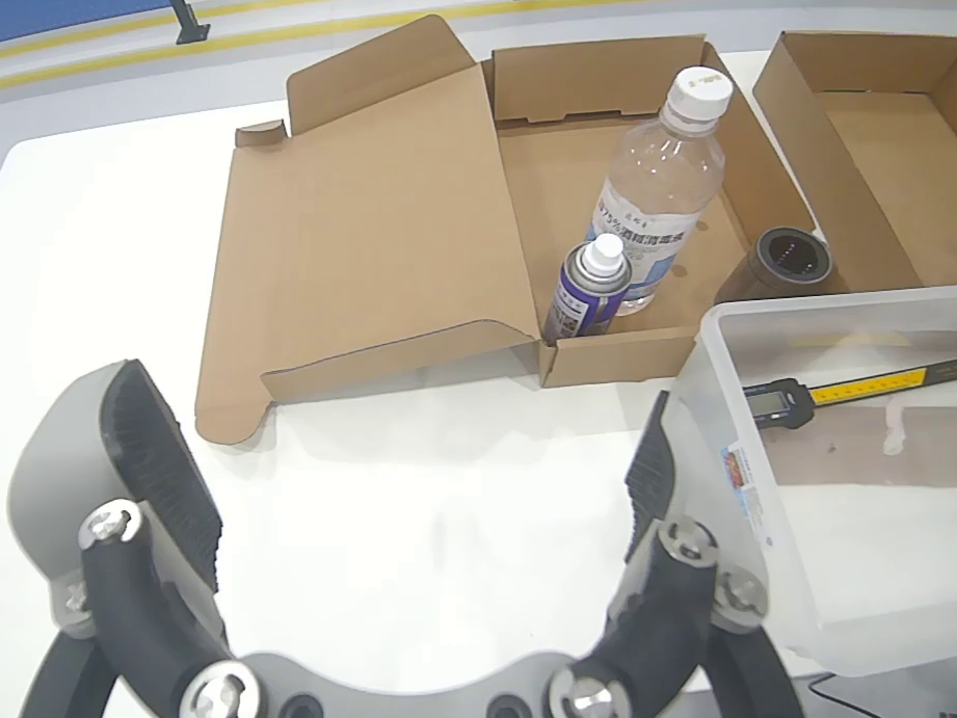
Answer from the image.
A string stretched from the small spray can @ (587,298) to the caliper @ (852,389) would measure 22 centimetres.
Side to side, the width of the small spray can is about 4 centimetres.
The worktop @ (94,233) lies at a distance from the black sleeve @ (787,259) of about 62 centimetres.
